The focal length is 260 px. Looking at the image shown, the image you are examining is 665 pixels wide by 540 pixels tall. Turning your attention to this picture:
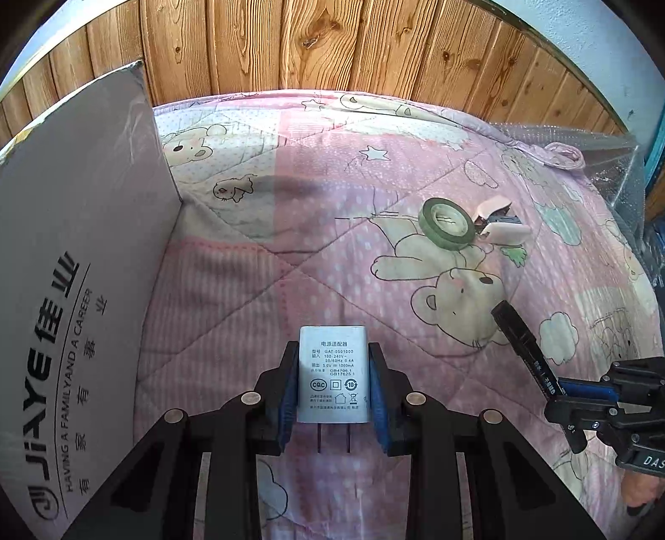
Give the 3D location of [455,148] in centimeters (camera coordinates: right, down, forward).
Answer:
(15.5, -15.7, 27.8)

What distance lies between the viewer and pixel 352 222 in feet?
0.59

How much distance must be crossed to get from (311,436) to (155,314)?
11.2cm

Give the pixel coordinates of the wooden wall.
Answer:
(333, 43)

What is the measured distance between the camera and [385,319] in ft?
0.47

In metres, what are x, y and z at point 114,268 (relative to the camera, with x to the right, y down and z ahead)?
(-0.102, -0.002, 0.090)

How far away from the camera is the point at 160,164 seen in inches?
4.87

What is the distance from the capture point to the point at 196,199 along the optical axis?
177 mm

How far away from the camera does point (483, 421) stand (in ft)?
0.20

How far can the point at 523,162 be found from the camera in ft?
1.03

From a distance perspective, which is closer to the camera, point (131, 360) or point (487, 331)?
point (131, 360)

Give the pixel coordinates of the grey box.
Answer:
(79, 248)

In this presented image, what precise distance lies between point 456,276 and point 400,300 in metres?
0.05

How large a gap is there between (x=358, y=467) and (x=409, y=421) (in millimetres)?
57

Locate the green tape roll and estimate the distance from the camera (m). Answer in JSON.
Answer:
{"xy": [447, 222], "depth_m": 0.190}

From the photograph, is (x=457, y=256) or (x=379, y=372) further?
(x=457, y=256)

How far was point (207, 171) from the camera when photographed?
0.20 metres

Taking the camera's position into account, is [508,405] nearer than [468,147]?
Yes

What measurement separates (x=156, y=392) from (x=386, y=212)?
0.19m

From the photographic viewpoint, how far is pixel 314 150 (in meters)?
0.23

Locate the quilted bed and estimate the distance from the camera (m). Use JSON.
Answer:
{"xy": [256, 265], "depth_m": 0.153}
